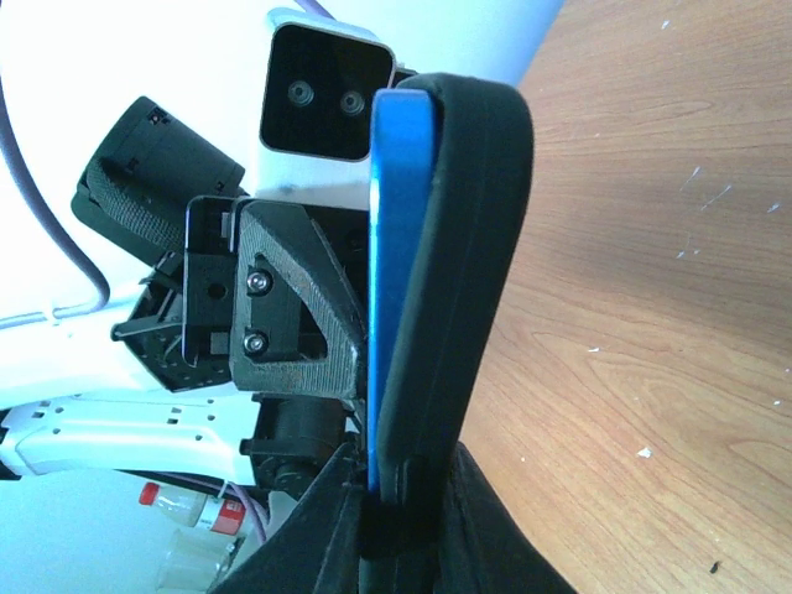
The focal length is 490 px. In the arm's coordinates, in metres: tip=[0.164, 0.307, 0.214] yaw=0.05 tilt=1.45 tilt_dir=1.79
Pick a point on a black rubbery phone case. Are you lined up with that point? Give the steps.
Black rubbery phone case: at (485, 130)
Where the gripper would land if lowered vertically: right of the picture
Error right in the picture ≈ 0.058 m (as if seen from straight overhead; perspective puts the point's pixel left of the landing spot)
Error up in the picture ≈ 0.003 m
Picture right, in the arm's axes = (cos(yaw), sin(yaw)) = (cos(0.05), sin(0.05)) = (0.999, 0.050)
Picture up, in the arm's axes = (-sin(yaw), cos(yaw)) = (-0.050, 0.999)
Move = error right × picture right + error up × picture up = 0.058 × (0.999, 0.050) + 0.003 × (-0.050, 0.999) = (0.058, 0.006) m
Target = tip + move = (0.164, 0.307) + (0.058, 0.006) = (0.222, 0.313) m
Distance to move = √(0.058² + 0.006²) = 0.058 m
Lined up (within 0.02 m)? 0.058 ≥ 0.02, so no
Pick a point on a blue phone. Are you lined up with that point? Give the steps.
Blue phone: at (402, 120)
Where the gripper would land if lowered vertically: right of the picture
Error right in the picture ≈ 0.052 m (as if seen from straight overhead; perspective puts the point's pixel left of the landing spot)
Error up in the picture ≈ 0.006 m
Picture right, in the arm's axes = (cos(yaw), sin(yaw)) = (cos(0.05), sin(0.05)) = (0.999, 0.050)
Picture up, in the arm's axes = (-sin(yaw), cos(yaw)) = (-0.050, 0.999)
Move = error right × picture right + error up × picture up = 0.052 × (0.999, 0.050) + 0.006 × (-0.050, 0.999) = (0.052, 0.009) m
Target = tip + move = (0.164, 0.307) + (0.052, 0.009) = (0.216, 0.316) m
Distance to move = √(0.052² + 0.009²) = 0.053 m
Lined up (within 0.02 m)? 0.053 ≥ 0.02, so no
